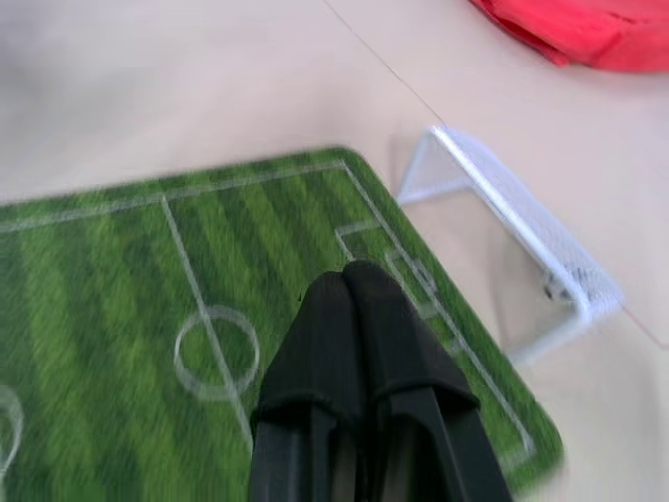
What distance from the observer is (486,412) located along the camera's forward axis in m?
0.155

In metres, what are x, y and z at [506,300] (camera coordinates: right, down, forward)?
(0.085, 0.024, 0.198)

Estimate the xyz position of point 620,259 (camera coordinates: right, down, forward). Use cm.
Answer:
(17.1, 0.5, 24.0)

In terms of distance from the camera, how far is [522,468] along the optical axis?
14.5 centimetres

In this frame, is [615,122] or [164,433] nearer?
[164,433]

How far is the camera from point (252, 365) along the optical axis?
0.147 metres

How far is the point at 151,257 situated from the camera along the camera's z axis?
0.541 feet

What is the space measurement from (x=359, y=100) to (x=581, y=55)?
0.242 m

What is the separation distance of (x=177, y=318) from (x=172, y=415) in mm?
35

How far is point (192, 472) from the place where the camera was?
124 millimetres

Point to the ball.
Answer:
[553, 286]

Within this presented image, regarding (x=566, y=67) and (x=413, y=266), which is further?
(x=566, y=67)

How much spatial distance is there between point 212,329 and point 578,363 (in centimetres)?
16.0

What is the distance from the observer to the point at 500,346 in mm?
178

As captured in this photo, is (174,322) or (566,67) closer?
(174,322)

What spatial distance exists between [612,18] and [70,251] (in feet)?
1.507

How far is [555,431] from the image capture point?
0.512 ft

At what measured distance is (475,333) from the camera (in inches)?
6.95
